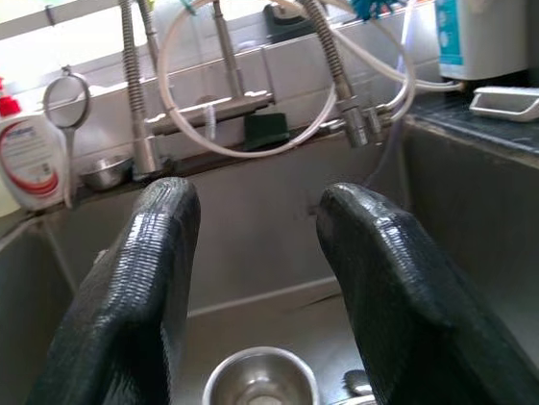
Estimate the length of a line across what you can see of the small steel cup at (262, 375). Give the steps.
Physical size ≈ 11.1 cm
Opposite edges: (210, 375), (314, 375)
Apparent size = 314 - 210 = 104 px
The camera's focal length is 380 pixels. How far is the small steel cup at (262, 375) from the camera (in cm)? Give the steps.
Depth = focal length · physical size / apparent size = 380 · 11.1 / 104 = 40.6 cm
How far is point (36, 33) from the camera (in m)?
0.55
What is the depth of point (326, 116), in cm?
51.3
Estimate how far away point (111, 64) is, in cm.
62.0
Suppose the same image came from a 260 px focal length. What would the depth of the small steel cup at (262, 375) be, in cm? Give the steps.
Depth = focal length · physical size / apparent size = 260 · 11.1 / 104 = 27.8 cm
